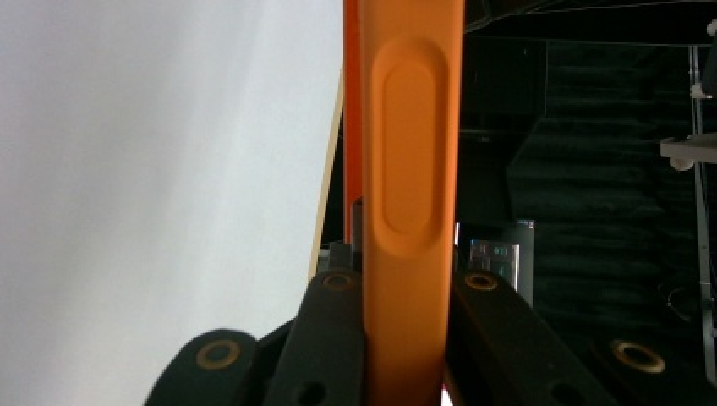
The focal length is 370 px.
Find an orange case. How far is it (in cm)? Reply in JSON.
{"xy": [411, 29], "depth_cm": 4.8}
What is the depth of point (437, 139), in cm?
5.2
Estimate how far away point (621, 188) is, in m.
2.000
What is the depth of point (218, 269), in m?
0.252
